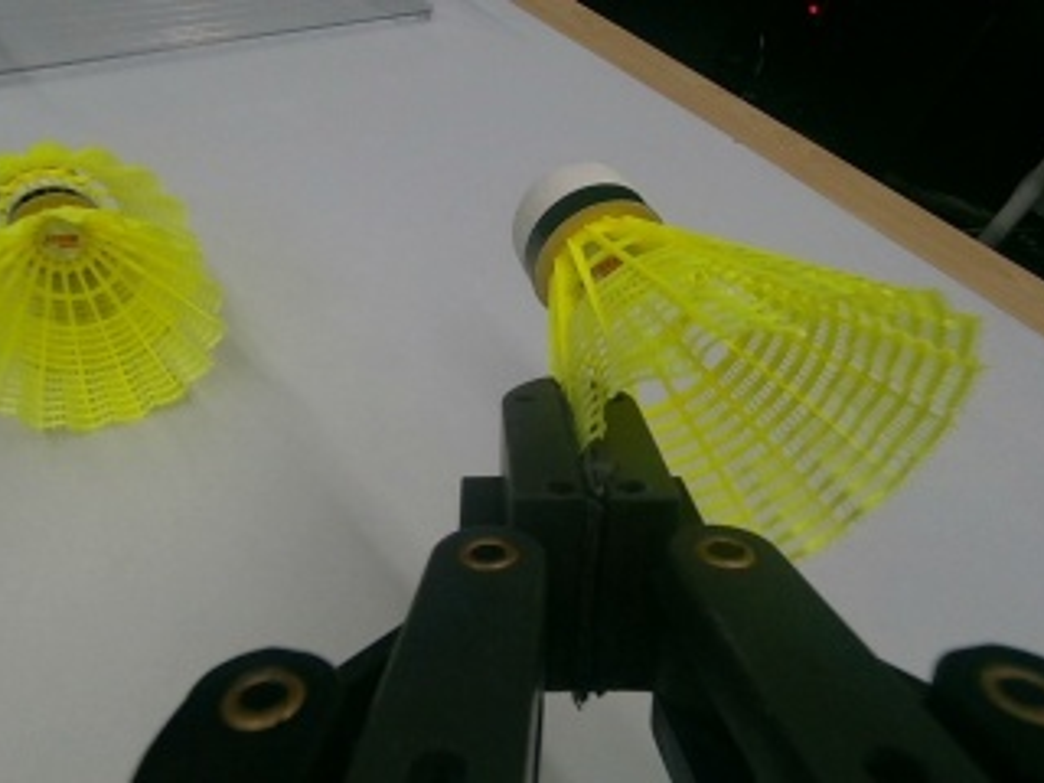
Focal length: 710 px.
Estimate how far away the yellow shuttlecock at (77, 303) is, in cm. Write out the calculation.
Actual span ≈ 7.8 cm
Edge pixels: (66, 149), (87, 429)
Apparent span = sqrt((87 - 66)^2 + (429 - 149)^2) = 281 px
Distance from the camera = focal length * actual span / apparent span = 710 * 7.8 / 281 = 19.7 cm
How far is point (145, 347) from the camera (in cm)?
20.9
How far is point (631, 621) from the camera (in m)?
0.08
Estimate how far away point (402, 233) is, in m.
0.28
